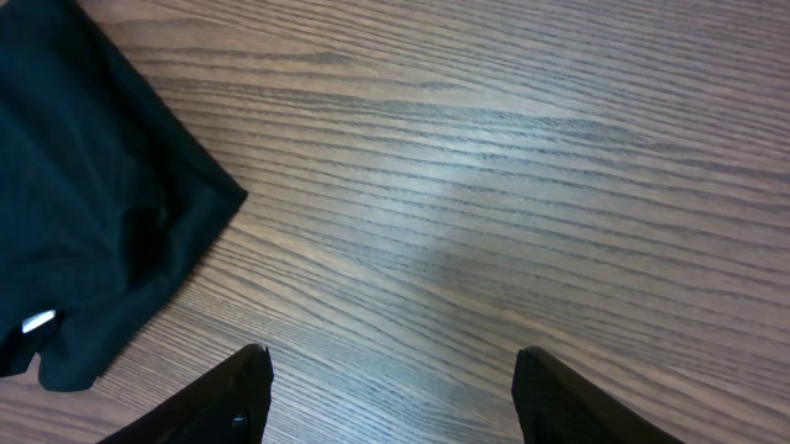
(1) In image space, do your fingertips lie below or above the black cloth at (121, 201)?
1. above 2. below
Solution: 2.
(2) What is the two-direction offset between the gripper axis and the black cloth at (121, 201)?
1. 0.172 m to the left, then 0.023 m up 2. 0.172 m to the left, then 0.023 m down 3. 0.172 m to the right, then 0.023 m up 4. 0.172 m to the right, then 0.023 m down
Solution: 2.
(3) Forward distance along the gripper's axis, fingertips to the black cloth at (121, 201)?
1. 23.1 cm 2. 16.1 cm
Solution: 2.
